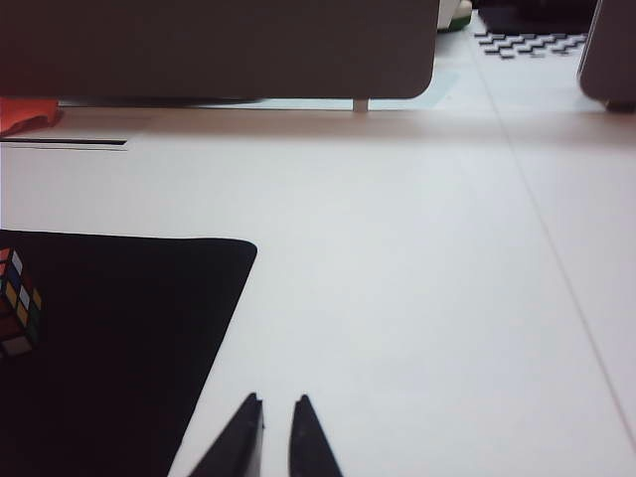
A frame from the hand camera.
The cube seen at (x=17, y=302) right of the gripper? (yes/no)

No.

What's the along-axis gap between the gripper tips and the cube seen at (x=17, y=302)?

Around 18.2 cm forward.

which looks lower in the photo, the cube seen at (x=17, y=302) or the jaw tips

In the photo, the jaw tips appear lower than the cube seen at (x=17, y=302).

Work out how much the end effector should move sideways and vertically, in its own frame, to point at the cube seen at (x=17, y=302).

The gripper should go 21.1 cm left and 12.5 cm down.

